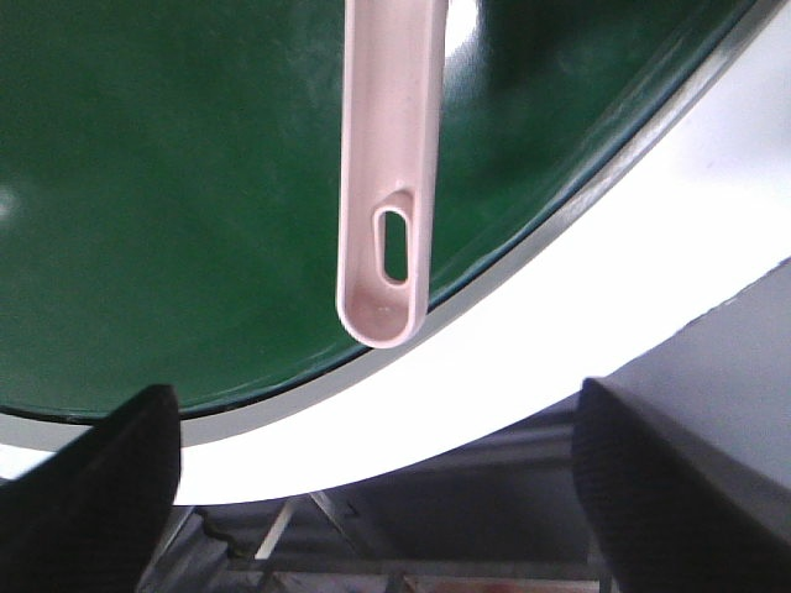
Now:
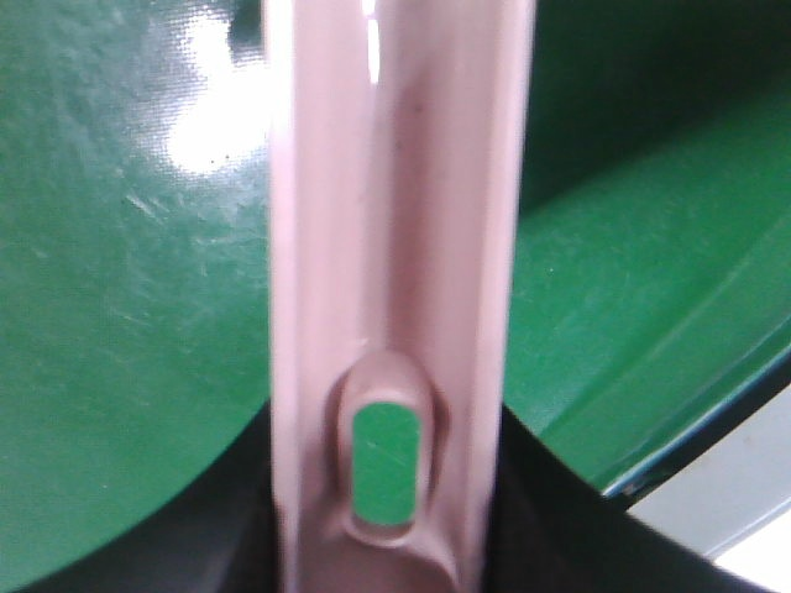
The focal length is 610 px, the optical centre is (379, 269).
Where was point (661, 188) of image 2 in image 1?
out of view
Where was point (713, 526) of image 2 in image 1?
[628, 160]
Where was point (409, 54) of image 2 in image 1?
out of view
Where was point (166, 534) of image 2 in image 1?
on the gripper
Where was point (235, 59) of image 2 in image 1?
out of view
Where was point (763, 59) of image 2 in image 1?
out of view
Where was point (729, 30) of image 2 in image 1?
out of view
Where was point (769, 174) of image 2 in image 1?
out of view
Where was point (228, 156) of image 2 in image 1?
out of view
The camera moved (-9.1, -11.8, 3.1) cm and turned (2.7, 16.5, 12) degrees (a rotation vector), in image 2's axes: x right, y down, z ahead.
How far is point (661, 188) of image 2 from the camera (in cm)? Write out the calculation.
Same point in image 1: out of view, so can't triangulate
Depth by eye ≈ 16.6 cm
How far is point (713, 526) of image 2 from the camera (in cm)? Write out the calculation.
Same point in image 1: (628, 160)
Lens distortion: small
With the camera's turn undone = (628, 160) rotated by (-2.7, -16.5, -12) degrees = (417, 167)
Disparity in y = 167 − 526 = -359 px
Pixels from centre = 167 − 269 = -102 px
Depth = (focal length × move down − pixels from centre × move ahead) ÷ disparity = (610 × (-11.8) − (-102) × 3.1) ÷ (-359) = (-7198 − (-316.2)) ÷ (-359) = -6881.8 ÷ (-359) = 19.2 cm
